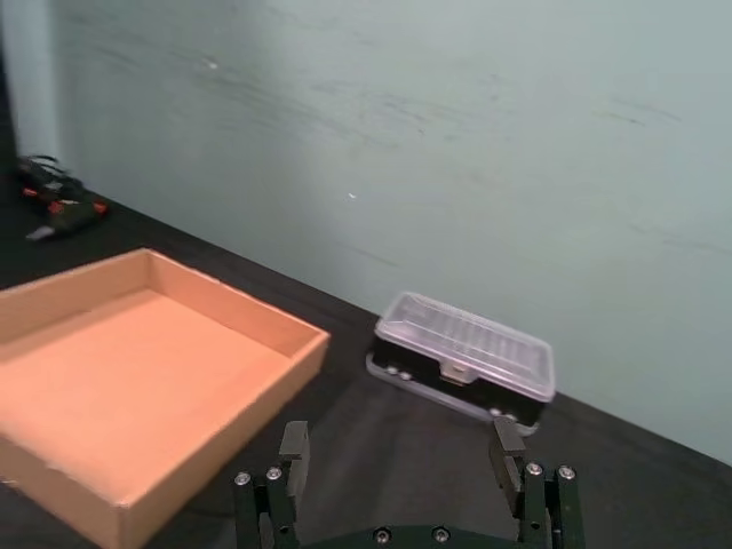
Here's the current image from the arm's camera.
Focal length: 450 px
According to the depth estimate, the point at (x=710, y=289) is 59 centimetres from the camera.
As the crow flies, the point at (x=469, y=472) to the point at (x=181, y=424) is 21 centimetres.
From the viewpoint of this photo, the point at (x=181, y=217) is 94 centimetres away.
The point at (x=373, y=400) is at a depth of 37 centimetres.
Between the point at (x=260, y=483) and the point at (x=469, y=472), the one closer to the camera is the point at (x=260, y=483).
